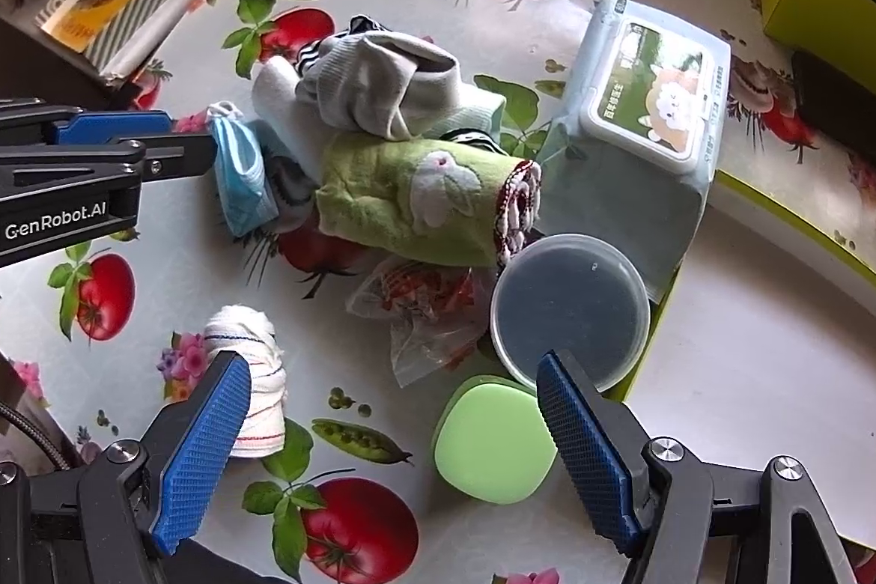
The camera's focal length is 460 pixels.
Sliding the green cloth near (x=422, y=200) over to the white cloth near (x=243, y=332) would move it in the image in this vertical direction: down.
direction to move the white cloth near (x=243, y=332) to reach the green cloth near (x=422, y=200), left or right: right
